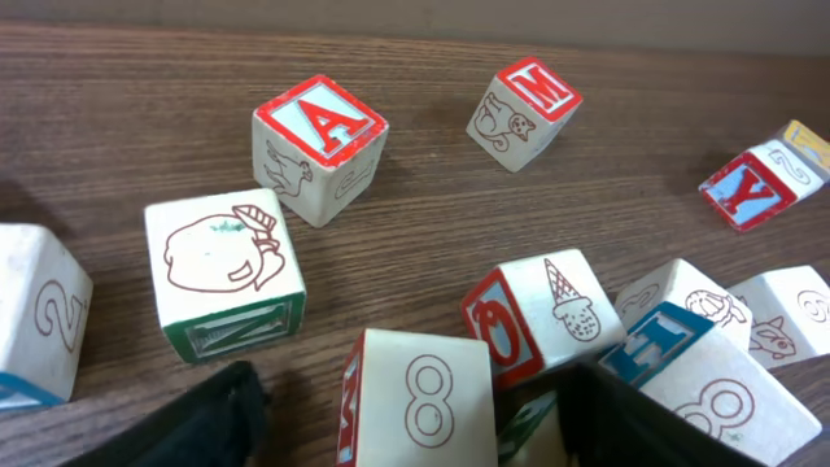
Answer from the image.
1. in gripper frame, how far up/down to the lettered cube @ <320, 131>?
1.8 inches up.
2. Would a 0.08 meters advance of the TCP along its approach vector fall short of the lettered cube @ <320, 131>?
Nope.
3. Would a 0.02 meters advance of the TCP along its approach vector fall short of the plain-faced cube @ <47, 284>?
Nope.
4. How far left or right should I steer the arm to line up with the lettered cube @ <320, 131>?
1.1 inches left.
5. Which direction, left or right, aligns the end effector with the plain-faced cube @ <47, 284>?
Left.
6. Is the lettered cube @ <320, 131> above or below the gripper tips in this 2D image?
Above.
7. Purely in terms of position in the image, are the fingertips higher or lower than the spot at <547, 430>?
Higher.
